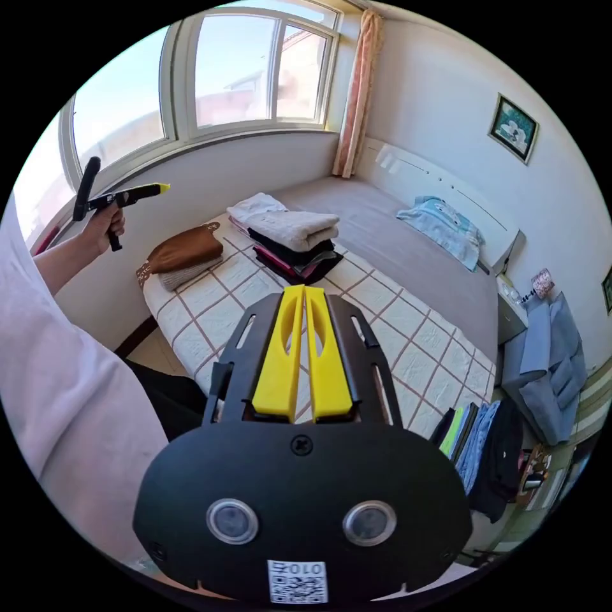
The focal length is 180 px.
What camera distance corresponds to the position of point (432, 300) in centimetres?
85.1

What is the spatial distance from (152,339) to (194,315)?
1.055 metres

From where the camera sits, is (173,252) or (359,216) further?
(359,216)

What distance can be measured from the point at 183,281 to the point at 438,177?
2.266m

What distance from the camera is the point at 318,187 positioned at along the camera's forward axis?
1.455 meters

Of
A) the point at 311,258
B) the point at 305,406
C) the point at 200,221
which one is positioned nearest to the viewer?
the point at 305,406

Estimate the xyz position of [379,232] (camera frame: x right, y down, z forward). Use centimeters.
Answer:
(54.5, -55.6, 113.9)

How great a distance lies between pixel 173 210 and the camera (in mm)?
853

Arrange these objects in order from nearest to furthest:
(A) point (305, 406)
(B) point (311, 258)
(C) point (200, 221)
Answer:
(A) point (305, 406)
(B) point (311, 258)
(C) point (200, 221)

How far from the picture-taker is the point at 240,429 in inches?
1.85

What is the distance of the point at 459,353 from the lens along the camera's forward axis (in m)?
0.675

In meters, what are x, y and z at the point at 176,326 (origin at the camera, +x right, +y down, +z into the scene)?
(-0.594, 0.078, 0.700)

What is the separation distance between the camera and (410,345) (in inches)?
27.37

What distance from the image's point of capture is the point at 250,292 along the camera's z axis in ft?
2.667

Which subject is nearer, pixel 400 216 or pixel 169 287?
pixel 169 287

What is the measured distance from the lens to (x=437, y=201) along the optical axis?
3.955ft

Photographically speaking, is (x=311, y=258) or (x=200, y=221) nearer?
(x=311, y=258)

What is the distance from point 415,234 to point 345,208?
605 millimetres

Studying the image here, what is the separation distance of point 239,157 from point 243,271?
0.880 m

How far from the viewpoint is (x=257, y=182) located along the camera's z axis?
1164mm

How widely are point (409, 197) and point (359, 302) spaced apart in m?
1.543

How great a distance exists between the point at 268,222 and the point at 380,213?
1048mm

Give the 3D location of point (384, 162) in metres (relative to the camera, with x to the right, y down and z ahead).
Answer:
(0.855, -1.563, 1.392)
